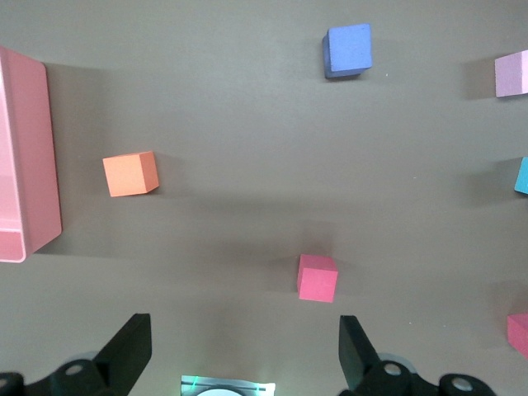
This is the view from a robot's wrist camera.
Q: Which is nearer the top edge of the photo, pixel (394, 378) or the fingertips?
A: The fingertips are nearer the top of the photo than pixel (394, 378).
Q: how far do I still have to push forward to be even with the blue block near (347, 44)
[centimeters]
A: 30.9 centimeters from the fingertips.
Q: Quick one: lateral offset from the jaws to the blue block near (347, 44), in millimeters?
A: For the blue block near (347, 44): 124 millimeters to the right.
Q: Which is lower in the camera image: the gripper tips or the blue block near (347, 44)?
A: In the camera image, the gripper tips appear lower than the blue block near (347, 44).
